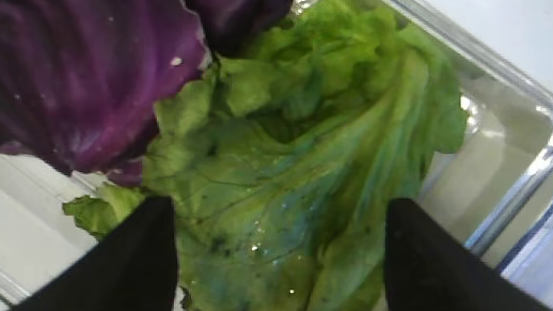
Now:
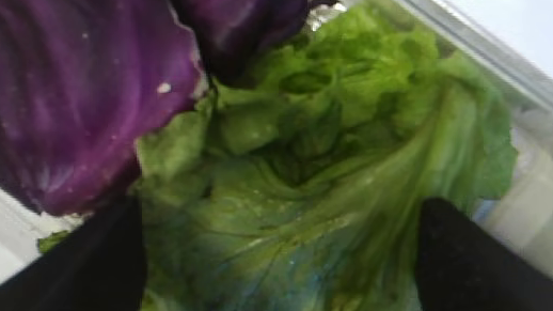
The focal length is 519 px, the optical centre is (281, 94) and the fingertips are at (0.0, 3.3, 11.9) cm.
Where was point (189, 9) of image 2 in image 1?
out of view
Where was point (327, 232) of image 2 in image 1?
[312, 180]
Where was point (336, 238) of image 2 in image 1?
[320, 184]
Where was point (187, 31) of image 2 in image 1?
[193, 15]
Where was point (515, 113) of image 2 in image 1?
[465, 80]
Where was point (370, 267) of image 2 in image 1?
[348, 207]
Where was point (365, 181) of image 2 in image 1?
[342, 136]
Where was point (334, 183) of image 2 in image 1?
[317, 139]
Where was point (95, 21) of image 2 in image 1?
[118, 7]
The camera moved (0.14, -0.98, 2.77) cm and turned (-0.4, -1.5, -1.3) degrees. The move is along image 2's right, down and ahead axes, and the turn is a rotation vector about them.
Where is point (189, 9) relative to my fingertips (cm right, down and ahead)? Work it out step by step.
In image 1: out of view, so can't triangulate
Estimated depth ~ 13.0 cm
Right of the camera = (x - centre x) * depth / focal length = (189 - 281) * 13.0 / 519 = -2.3 cm
Down from the camera = (y - centre y) * depth / focal length = (9 - 94) * 13.0 / 519 = -2.1 cm
From the fingertips = (right, down, depth) - fingertips = (-2.3, -2.1, 13.0) - (0.0, 3.3, 11.9) = (-2.3, -5.4, 1.1) cm
Would closing now pinch that exact spot? no
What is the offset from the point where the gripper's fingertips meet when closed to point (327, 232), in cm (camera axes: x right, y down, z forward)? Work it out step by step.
In image 1: (312, 180)
Lens distortion: small
Corrected for the turn = (312, 180) rotated by (0.4, 1.5, 1.3) degrees = (324, 177)
Shift in y = 177 - 232 = -55 px
Pixels from centre = 177 - 94 = 83 px
Depth = (focal length * move down - pixels from centre * move ahead) / shift = (519 * (-0.98) - 83 * 2.77) / (-55) = (-508.62 - 229.91) / (-55) = -738.53 / (-55) = 13.4 cm
Right of the camera = (x - centre x) * depth / focal length = (327 - 281) * 13.4 / 519 = 1.2 cm
Down from the camera = (y - centre y) * depth / focal length = (232 - 94) * 13.4 / 519 = 3.6 cm
From the fingertips = (right, down, depth) - fingertips = (1.2, 3.6, 13.4) - (0.0, 3.3, 11.9) = (1.2, 0.3, 1.5) cm
Would closing now pinch that exact spot? maybe
